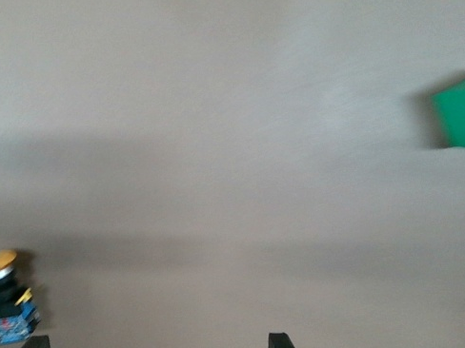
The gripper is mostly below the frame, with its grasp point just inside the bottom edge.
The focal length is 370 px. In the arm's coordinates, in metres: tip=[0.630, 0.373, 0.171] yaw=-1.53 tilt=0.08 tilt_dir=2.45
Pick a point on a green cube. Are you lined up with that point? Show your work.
Green cube: at (460, 104)
Spot straight below the gripper: (180, 238)
Error right in the picture ~ 0.214 m
Error up in the picture ~ 0.111 m
Picture right, in the arm's axes = (cos(yaw), sin(yaw)) = (cos(-1.53), sin(-1.53)) = (0.041, -0.999)
Picture up, in the arm's axes = (-sin(yaw), cos(yaw)) = (0.999, 0.041)
Move = error right * picture right + error up * picture up = 0.214 * (0.041, -0.999) + 0.111 * (0.999, 0.041) = (0.120, -0.209) m
Target = tip + move = (0.630, 0.373) + (0.120, -0.209) = (0.750, 0.164) m
Distance to move = sqrt(0.120**2 + (-0.209)**2) = 0.241 m
Lined up (within 0.02 m)? 0.241 >= 0.02, so no
